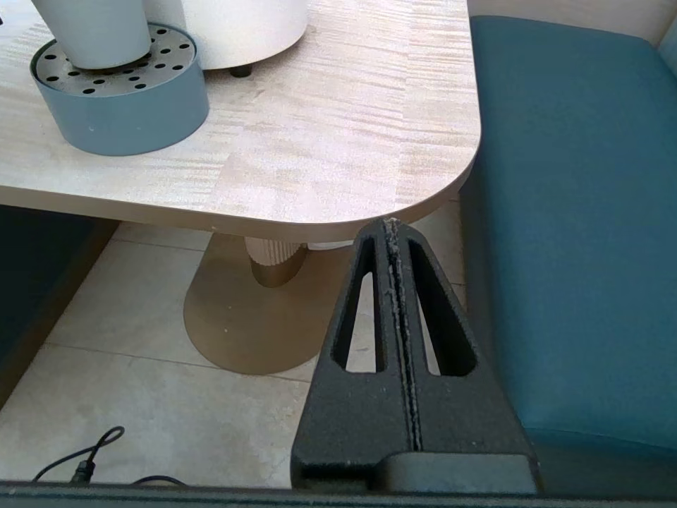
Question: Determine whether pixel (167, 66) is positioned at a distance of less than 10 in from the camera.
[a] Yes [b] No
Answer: b

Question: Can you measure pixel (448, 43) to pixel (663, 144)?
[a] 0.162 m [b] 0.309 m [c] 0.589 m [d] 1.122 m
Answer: c

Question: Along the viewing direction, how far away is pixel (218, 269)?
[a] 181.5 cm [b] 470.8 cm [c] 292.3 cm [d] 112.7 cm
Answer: d

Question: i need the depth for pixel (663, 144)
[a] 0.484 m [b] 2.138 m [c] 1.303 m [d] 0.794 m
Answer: d

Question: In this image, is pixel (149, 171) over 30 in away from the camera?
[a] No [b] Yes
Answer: a

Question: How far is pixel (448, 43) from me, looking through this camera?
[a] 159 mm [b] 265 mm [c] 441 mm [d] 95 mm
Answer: c

